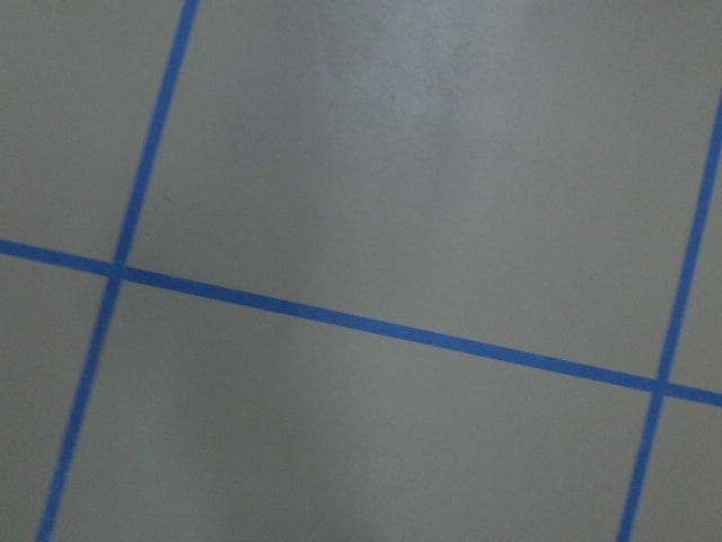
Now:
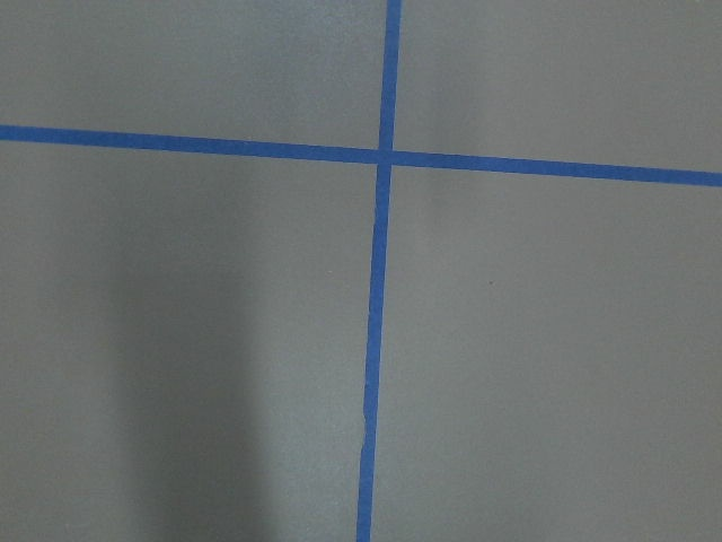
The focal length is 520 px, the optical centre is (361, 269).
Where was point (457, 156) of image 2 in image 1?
[719, 393]
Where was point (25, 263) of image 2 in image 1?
[310, 435]
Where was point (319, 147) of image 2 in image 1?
[596, 367]
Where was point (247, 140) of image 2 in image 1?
[532, 351]
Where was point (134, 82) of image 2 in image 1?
[441, 283]
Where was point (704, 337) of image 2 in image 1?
out of view
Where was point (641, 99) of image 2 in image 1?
out of view
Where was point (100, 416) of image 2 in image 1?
out of view
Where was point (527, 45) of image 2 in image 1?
out of view
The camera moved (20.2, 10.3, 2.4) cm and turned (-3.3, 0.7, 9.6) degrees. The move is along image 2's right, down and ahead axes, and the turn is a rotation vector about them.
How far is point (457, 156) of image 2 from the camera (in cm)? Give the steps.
Same point in image 1: (719, 393)
Lens distortion: small
With the camera's turn undone = (719, 393) rotated by (3.3, -0.7, -9.6) degrees = (720, 301)
Shift in x = 720 - 457 = 263 px
Pixels from centre = 720 - 361 = 359 px
Depth = (focal length × move right - pixels from centre × move ahead) / shift = (520 × 20.2 - 359 × 2.4) / 263 = (10504 - 861.6) / 263 = 9642.4 / 263 = 36.7 cm
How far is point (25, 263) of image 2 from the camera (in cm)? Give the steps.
Same point in image 1: (310, 435)
Lens distortion: small
With the camera's turn undone = (310, 435) rotated by (3.3, -0.7, -9.6) degrees = (330, 409)
Shift in x = 330 - 25 = 305 px
Pixels from centre = 330 - 361 = -31 px
Depth = (focal length × move right - pixels from centre × move ahead) / shift = (520 × 20.2 - (-31) × 2.4) / 305 = (10504 - (-74.4)) / 305 = 10578.4 / 305 = 34.7 cm
